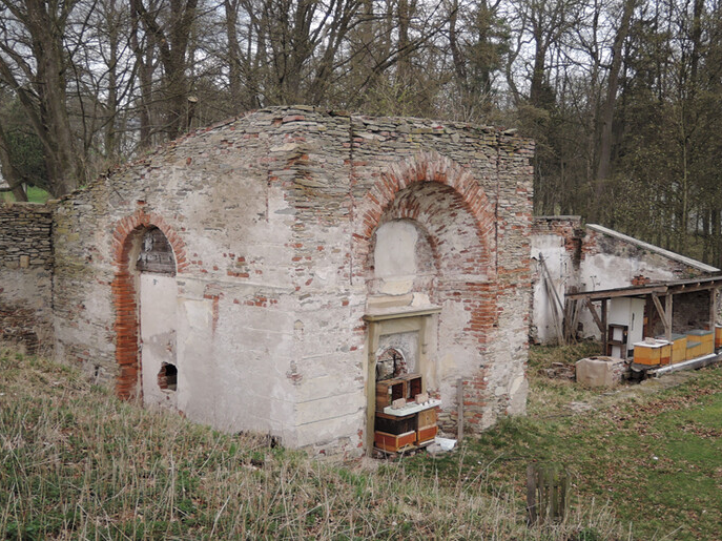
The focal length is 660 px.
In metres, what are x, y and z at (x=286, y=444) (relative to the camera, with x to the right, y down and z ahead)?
(-0.94, 2.21, 8.32)

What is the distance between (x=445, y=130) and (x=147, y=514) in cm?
661

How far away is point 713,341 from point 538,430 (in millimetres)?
7779

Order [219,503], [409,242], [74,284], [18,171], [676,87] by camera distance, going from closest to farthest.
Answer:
[219,503] → [409,242] → [74,284] → [18,171] → [676,87]

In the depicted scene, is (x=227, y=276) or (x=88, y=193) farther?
(x=88, y=193)

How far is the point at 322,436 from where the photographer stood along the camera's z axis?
8521mm

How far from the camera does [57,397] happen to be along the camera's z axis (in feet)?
25.1

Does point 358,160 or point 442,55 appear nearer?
point 358,160

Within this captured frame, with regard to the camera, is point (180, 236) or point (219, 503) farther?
point (180, 236)

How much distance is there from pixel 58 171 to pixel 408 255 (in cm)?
903

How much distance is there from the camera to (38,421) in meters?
6.48

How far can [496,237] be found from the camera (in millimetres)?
10331

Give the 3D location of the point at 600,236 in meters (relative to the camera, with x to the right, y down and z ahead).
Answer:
(6.79, -0.95, 18.45)

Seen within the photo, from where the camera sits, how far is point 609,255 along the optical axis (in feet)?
60.0

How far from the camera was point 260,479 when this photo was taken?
20.1 feet

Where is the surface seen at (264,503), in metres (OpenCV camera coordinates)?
(-0.81, 1.95, 5.51)

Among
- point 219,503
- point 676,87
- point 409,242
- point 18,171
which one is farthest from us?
point 676,87

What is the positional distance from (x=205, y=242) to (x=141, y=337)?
9.23 feet

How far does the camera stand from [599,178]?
83.4 ft

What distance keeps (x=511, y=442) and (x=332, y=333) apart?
3.65 m

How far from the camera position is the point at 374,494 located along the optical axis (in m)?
6.17

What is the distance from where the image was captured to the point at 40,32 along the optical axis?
13.7 m

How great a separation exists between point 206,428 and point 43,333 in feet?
21.5
